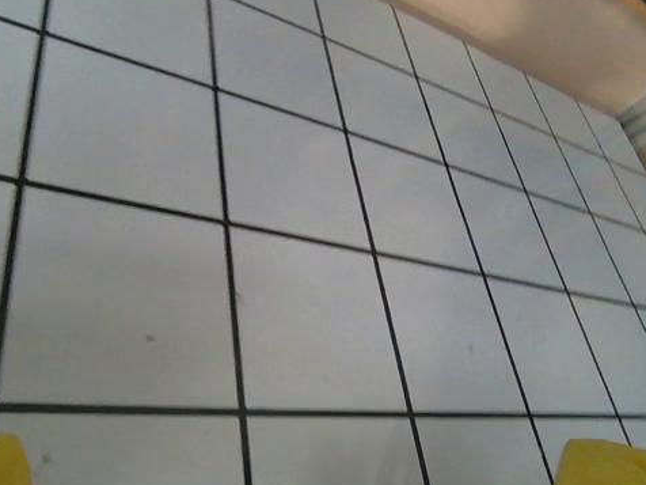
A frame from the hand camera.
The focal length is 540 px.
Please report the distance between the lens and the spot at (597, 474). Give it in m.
roughly 0.085 m

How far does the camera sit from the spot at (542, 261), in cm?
roughly 44.7 cm

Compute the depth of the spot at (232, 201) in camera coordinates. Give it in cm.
roughly 29.2 cm

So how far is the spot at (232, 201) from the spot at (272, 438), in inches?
roughly 5.0 in

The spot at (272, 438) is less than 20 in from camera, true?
yes

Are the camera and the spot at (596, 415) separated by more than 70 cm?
no

